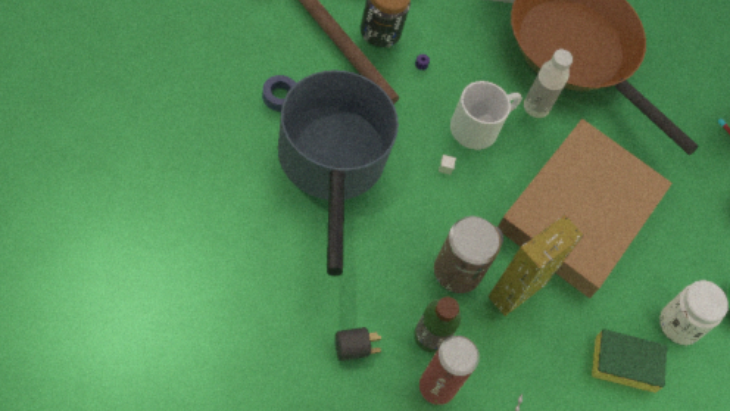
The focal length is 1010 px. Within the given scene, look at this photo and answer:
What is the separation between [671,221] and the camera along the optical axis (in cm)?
157.5

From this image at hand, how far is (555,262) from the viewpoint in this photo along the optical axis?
1365 millimetres

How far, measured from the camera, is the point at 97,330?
4.452 ft

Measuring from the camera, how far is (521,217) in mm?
1488

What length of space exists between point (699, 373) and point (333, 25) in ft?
2.56

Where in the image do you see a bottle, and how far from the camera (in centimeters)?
(437, 324), 134.1 centimeters

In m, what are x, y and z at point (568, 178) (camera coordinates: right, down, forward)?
(0.314, -0.041, 1.533)

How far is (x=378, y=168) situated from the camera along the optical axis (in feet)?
4.82

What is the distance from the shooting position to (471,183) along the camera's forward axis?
1.55 metres

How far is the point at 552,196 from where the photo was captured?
151.3 centimetres

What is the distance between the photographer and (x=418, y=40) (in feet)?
5.46

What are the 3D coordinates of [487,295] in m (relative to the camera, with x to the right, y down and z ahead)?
(0.180, 0.132, 1.466)

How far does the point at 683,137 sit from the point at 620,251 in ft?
0.76

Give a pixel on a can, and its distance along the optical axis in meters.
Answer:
(467, 254), 1.367 meters
